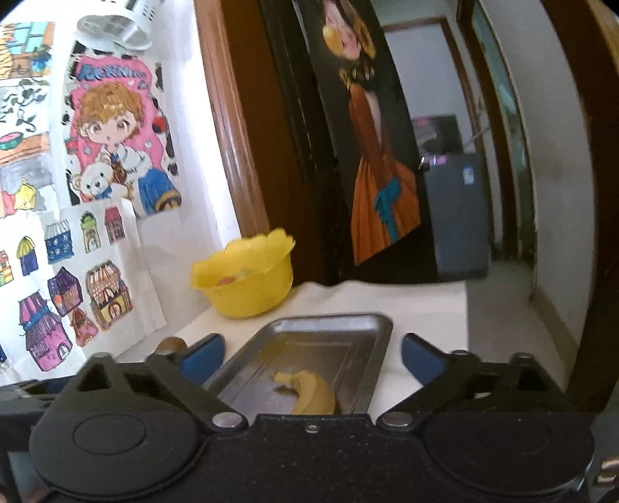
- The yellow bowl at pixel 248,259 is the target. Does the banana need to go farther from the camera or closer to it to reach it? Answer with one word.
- Farther.
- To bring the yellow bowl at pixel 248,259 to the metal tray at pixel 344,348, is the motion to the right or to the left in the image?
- Right.
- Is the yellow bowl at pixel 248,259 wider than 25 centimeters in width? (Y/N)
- N.
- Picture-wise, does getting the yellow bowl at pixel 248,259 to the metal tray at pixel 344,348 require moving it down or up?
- Down.
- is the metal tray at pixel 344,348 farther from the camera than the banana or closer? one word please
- Farther.
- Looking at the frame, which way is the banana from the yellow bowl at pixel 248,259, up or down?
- Down.
